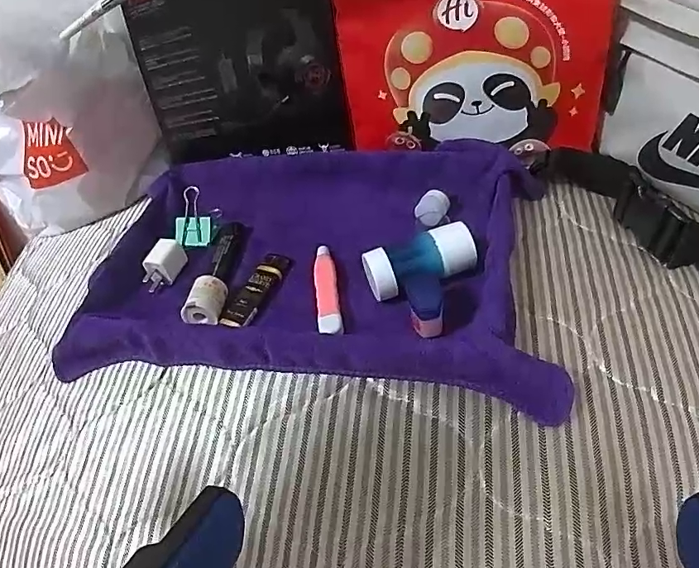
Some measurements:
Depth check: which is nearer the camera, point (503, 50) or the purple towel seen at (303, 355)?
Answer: the purple towel seen at (303, 355)
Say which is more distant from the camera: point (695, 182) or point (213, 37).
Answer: point (213, 37)
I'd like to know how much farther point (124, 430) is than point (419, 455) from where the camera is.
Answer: about 5.9 centimeters
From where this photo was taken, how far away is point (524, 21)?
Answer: about 36.0 centimeters
